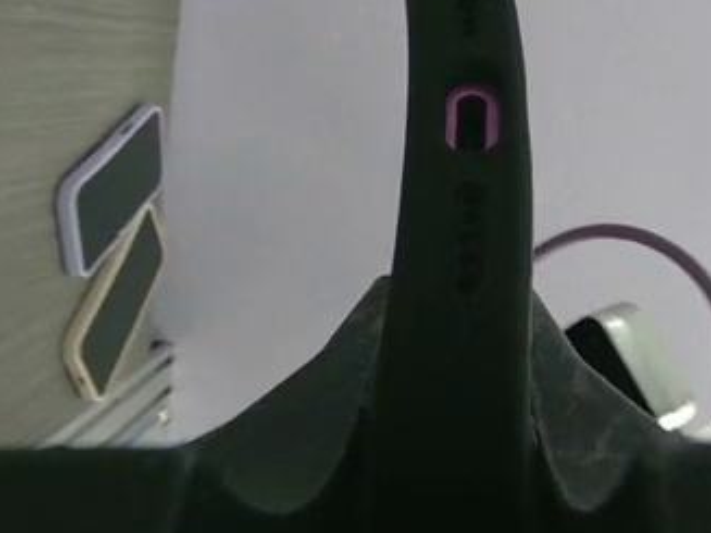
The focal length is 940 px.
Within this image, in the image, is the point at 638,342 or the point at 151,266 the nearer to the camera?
the point at 638,342

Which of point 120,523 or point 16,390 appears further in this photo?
point 16,390

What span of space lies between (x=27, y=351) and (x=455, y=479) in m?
0.61

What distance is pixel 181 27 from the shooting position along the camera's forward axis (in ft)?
2.73

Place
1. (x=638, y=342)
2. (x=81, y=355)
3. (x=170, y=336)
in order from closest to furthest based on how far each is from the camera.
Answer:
1. (x=638, y=342)
2. (x=81, y=355)
3. (x=170, y=336)

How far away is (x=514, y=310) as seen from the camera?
0.09 metres

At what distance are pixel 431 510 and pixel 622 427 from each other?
0.064 ft

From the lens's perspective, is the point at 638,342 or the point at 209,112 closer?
the point at 638,342

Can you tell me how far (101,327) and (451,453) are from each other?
2.236 ft

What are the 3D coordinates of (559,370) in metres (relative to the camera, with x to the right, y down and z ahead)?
(0.022, 0.011, 0.100)

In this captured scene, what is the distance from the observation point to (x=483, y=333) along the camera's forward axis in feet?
0.28

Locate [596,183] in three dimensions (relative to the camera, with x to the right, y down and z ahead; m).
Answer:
(0.213, -0.072, 0.804)

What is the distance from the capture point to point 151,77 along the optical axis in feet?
2.53

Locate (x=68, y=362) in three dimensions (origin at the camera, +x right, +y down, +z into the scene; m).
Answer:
(-0.201, 0.066, 0.704)

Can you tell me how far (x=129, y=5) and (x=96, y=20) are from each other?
0.06m

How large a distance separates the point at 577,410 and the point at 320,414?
2.4 centimetres

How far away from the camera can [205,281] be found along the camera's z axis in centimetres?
88.4

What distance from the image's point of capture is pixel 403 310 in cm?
8.6

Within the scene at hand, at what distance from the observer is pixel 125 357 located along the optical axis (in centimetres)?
80.0

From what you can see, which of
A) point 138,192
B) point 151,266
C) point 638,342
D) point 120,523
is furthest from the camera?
point 151,266

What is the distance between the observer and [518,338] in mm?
85

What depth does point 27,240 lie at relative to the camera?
0.63m

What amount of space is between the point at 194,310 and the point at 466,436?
0.82 meters
